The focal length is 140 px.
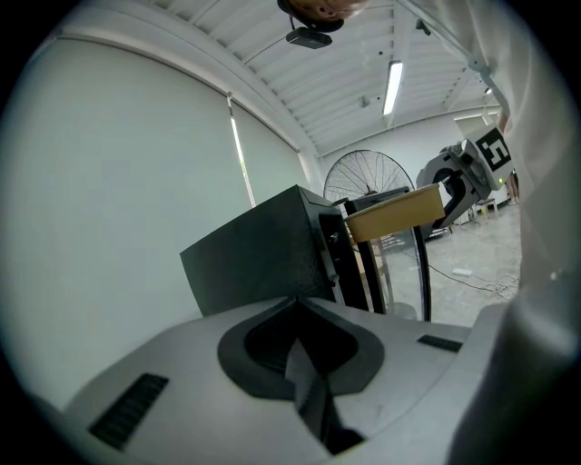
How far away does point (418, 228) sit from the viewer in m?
0.523

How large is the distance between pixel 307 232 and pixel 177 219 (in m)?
0.663

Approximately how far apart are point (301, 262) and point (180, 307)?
606 mm

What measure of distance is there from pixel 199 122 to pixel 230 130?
330 millimetres

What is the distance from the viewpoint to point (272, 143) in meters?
1.734

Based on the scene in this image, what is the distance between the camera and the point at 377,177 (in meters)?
0.904

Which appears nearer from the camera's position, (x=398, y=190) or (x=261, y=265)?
(x=261, y=265)

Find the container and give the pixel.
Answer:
(395, 213)

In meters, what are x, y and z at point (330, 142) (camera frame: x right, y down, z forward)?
(0.998, -2.360, 3.203)

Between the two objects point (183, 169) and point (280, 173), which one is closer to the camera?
point (183, 169)

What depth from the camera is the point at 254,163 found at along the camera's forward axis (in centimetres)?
120.5

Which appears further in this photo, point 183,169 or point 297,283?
point 183,169

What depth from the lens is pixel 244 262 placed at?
18.1cm

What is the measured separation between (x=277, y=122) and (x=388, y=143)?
113.92 inches

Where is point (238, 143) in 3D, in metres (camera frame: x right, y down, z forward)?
(-0.491, -0.778, 1.057)

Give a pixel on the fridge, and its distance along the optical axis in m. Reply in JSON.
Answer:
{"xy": [259, 259], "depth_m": 0.169}

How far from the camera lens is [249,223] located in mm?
171

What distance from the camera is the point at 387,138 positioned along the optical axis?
273.5 centimetres

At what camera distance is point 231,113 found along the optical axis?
3.508ft
